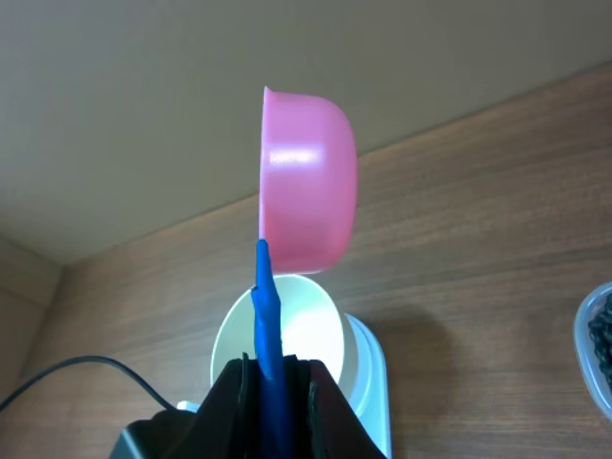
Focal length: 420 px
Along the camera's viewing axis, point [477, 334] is 16.6 inches out.
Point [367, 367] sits 16.7 inches from the camera.
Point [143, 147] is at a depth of 25.3 inches.
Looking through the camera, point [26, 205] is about 31.3 inches away.
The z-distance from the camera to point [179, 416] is 11.5 inches.
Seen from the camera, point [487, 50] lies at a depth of 19.2 inches.
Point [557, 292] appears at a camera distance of 15.9 inches.
